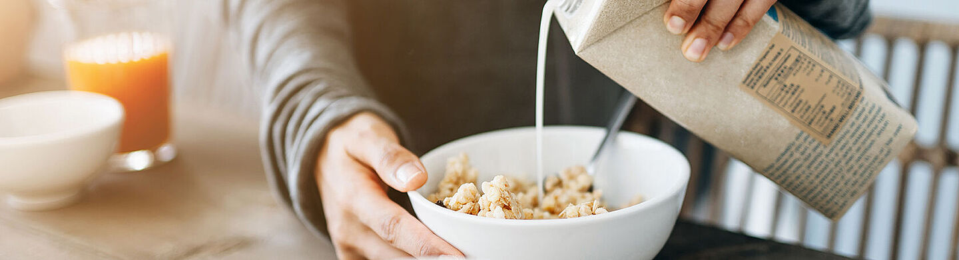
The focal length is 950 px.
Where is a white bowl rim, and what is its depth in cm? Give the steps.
Pixel: (560, 221)
Opposite edges: (407, 194), (688, 177)
Span in pixels = √((688 − 407)² + (194 − 177)²) = 282 px
Physical span ≈ 14.1 cm
Depth = focal length × physical span / span in pixels = 950 × 14.1 / 282 = 47.5 cm
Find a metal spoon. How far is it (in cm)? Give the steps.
Pixel: (610, 131)
Opposite edges: (545, 190), (632, 93)
Span in pixels = √((632 − 545)² + (190 − 93)²) = 130 px
Physical span ≈ 7.5 cm
Depth = focal length × physical span / span in pixels = 950 × 7.5 / 130 = 54.8 cm
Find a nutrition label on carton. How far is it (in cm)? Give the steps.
Pixel: (804, 83)
Opposite edges: (765, 50), (846, 120)
Span in pixels = √((846 − 765)² + (120 − 50)²) = 107 px
Physical span ≈ 5.4 cm
Depth = focal length × physical span / span in pixels = 950 × 5.4 / 107 = 47.9 cm
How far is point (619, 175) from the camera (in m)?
0.567
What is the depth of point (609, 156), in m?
0.570
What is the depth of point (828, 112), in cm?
48.4
